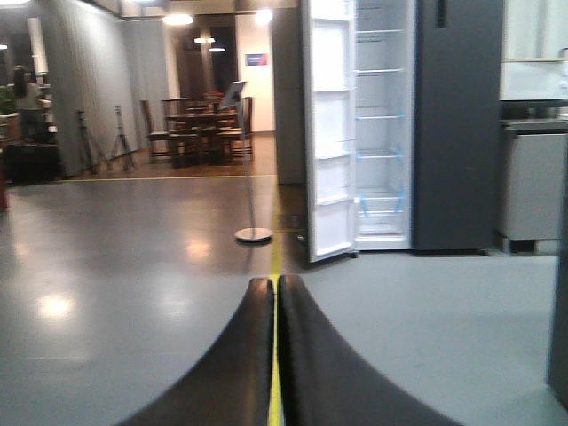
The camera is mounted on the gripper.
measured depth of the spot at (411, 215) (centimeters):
277.2
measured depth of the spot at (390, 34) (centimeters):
291.1
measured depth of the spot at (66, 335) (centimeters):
197.3
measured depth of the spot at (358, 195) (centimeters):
280.4
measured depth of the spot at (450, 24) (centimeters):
245.4
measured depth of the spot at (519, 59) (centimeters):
281.0
